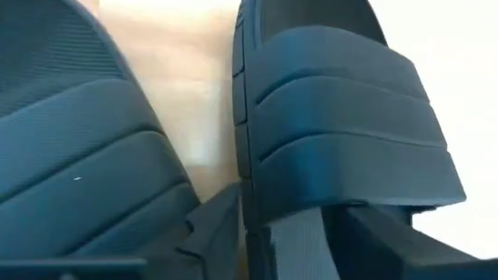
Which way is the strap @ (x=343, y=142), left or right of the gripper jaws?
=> right
